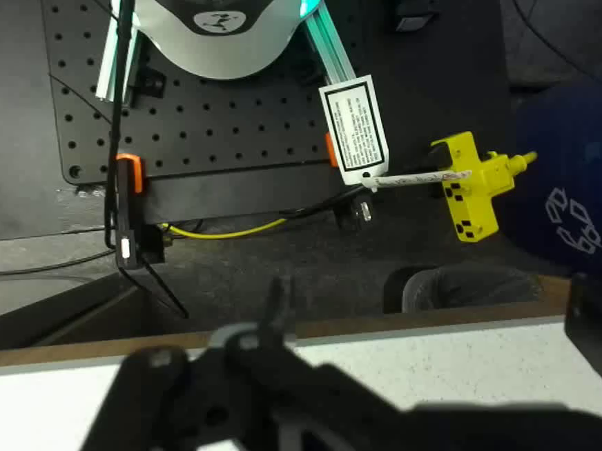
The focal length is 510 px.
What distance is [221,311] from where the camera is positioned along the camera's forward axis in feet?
4.133

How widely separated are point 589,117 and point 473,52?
455mm

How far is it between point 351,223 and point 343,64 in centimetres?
15.8

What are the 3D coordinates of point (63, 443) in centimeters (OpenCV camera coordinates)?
(-17.1, 15.7, 37.6)

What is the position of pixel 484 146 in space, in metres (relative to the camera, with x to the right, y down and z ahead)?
(0.197, -0.085, 0.532)

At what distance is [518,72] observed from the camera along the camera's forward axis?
1.349 metres

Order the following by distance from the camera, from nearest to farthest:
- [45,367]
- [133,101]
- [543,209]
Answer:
[45,367] < [133,101] < [543,209]

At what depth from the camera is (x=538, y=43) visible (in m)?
1.350

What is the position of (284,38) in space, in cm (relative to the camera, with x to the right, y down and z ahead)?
(-1.4, -16.5, 44.8)

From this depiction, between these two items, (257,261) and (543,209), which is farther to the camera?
(257,261)

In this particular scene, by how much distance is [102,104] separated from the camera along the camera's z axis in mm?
493

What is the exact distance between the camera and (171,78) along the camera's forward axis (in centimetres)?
49.4

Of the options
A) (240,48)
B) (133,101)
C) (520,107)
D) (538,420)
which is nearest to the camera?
(538,420)

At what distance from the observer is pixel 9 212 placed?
0.494 metres

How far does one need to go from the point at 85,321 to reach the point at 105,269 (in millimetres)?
535

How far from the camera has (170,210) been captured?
505mm

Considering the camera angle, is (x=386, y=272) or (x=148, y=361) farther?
(x=386, y=272)

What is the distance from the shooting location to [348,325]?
1.469 ft

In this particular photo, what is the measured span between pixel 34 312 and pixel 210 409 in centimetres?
63.7

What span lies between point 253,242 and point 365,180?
825 mm

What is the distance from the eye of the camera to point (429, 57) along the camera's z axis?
0.524 meters

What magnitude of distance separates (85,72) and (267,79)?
0.556 feet

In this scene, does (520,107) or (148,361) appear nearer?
(148,361)
